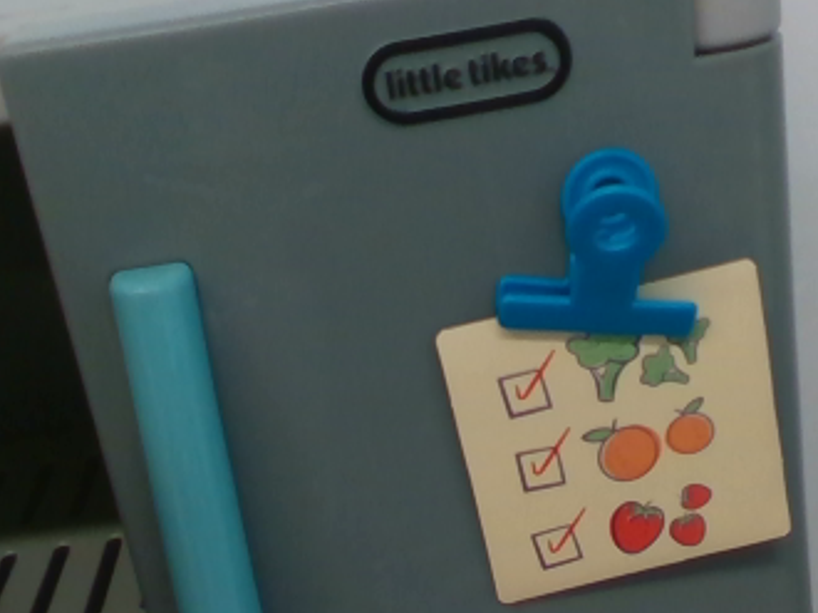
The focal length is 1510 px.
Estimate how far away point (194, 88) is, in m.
0.347
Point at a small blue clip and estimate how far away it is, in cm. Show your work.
Location: (611, 204)
Edge pixels: (595, 333), (601, 150)
Size in the image = √((601 − 595)² + (333 − 150)²) = 183 px
Actual size ≈ 4.4 cm
Distance = focal length × actual size ÷ size in the image = 1510 × 4.4 ÷ 183 = 36.3 cm
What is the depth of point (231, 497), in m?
0.363
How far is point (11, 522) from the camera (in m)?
0.572
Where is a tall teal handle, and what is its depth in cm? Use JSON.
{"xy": [154, 299], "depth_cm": 35.1}
